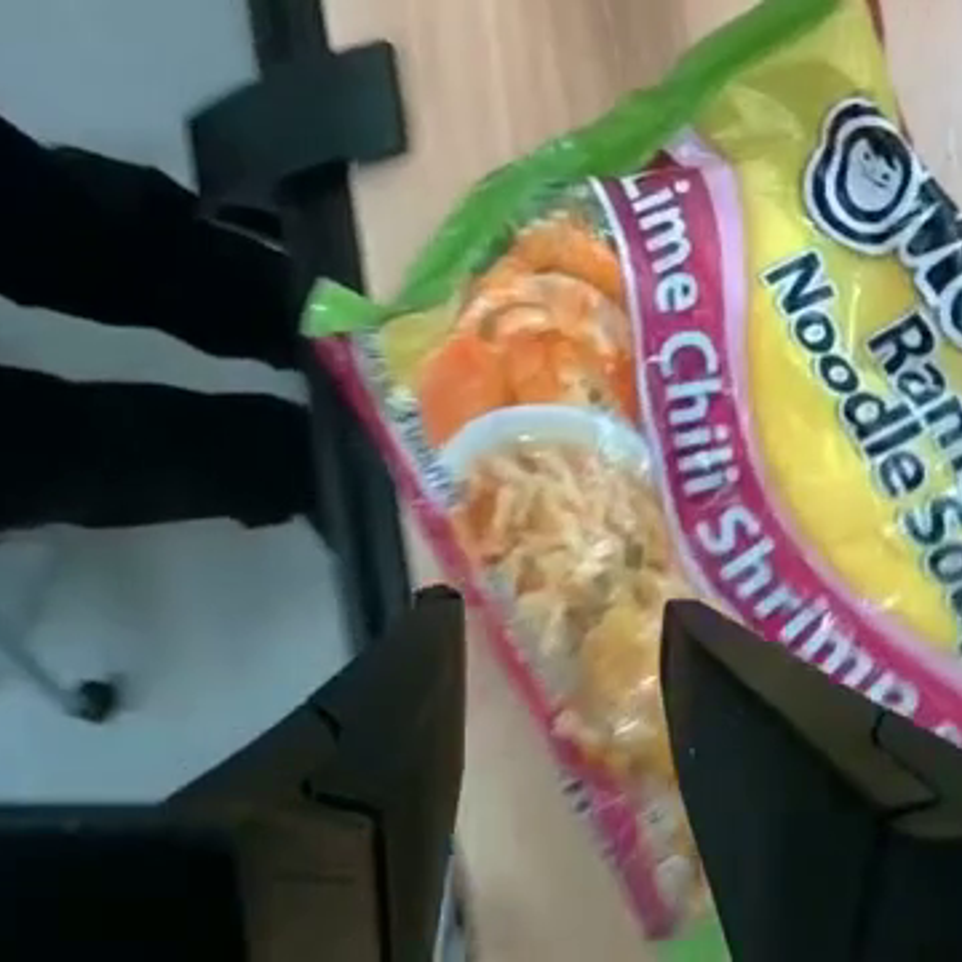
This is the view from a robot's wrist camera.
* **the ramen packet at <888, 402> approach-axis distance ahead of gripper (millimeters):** 28
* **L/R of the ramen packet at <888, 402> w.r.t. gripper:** right
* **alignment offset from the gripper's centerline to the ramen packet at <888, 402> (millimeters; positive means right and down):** [48, -23]
